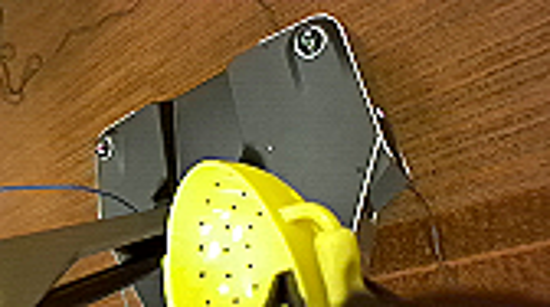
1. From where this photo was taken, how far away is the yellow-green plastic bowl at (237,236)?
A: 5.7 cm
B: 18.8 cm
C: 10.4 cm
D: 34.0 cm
B
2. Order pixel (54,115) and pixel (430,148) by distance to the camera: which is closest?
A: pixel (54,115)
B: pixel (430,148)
B
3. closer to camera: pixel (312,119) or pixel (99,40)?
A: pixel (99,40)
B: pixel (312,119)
B
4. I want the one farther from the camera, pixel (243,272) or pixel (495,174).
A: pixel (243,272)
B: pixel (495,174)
B
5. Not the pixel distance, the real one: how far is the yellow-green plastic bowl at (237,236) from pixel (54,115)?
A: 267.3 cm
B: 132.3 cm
B
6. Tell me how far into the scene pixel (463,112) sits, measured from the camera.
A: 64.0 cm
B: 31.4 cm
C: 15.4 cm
A
